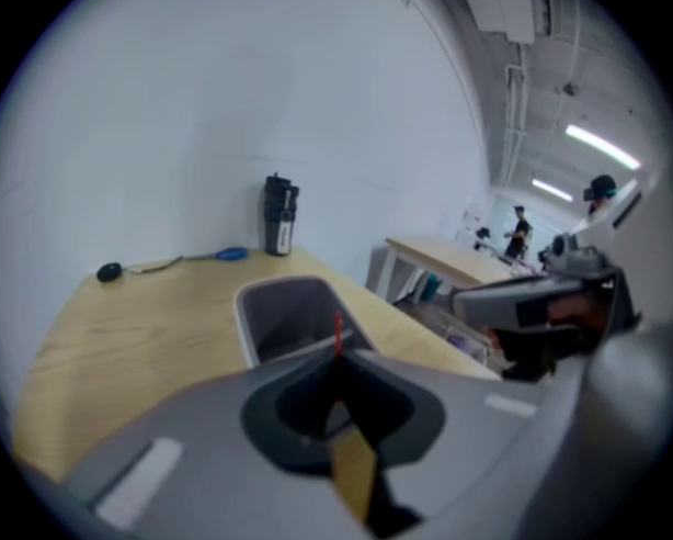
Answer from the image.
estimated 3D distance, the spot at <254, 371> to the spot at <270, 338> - 10.3 cm.
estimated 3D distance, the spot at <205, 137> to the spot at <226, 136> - 4.5 cm.
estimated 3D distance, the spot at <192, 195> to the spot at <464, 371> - 57.9 cm.
